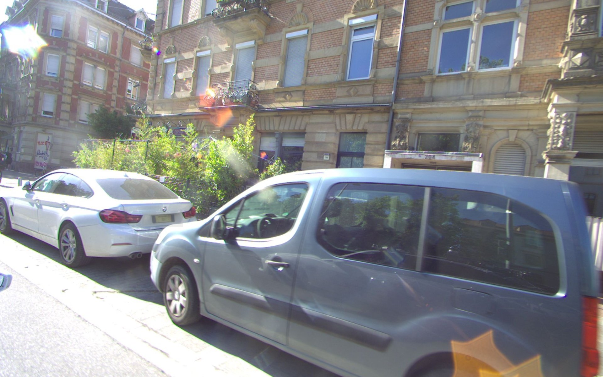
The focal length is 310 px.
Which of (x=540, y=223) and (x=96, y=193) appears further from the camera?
(x=96, y=193)

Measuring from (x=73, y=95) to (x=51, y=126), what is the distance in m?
3.32

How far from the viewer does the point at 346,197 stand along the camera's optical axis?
2.40m

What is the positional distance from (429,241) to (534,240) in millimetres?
920

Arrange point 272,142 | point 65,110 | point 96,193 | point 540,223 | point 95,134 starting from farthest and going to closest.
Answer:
point 95,134
point 65,110
point 272,142
point 96,193
point 540,223

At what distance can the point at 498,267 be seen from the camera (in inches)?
92.9

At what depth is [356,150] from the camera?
436 inches

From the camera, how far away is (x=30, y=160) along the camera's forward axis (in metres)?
28.3

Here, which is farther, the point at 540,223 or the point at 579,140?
the point at 579,140

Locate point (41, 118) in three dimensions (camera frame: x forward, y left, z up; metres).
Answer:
(28.35, 23.87, 6.88)

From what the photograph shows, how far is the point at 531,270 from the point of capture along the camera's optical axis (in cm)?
216

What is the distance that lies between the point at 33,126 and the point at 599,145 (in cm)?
3812

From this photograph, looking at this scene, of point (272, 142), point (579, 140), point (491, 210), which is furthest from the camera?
point (272, 142)

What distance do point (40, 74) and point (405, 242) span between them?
37.6 m

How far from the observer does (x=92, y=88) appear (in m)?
30.0

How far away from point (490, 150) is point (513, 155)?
62cm

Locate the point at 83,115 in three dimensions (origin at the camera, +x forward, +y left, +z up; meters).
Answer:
(29.89, 21.20, 7.54)

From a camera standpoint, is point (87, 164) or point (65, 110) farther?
point (65, 110)

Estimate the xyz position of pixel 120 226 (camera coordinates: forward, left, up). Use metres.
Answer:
(4.40, 2.58, -0.40)

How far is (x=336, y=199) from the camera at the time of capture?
2.46m

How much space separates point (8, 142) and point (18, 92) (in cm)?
566

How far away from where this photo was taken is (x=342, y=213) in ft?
7.62

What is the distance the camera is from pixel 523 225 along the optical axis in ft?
7.34
